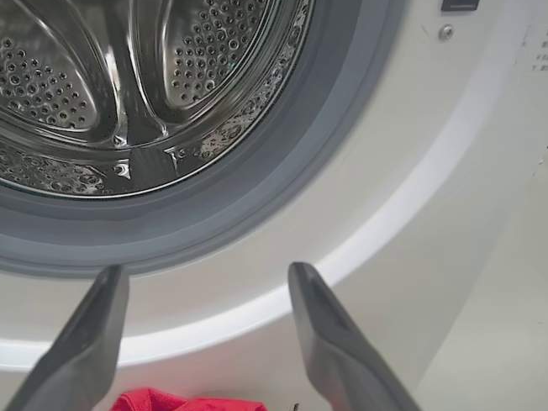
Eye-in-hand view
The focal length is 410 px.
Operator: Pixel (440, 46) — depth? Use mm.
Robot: Depth: 242mm.
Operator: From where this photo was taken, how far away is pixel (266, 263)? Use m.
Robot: Its depth is about 0.310m.
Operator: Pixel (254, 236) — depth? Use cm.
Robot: About 29.5cm from the camera.
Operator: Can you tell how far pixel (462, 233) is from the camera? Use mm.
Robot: I'd estimate 334mm.
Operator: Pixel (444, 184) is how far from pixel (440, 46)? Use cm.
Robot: The distance is about 8.8cm.
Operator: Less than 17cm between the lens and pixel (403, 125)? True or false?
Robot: False
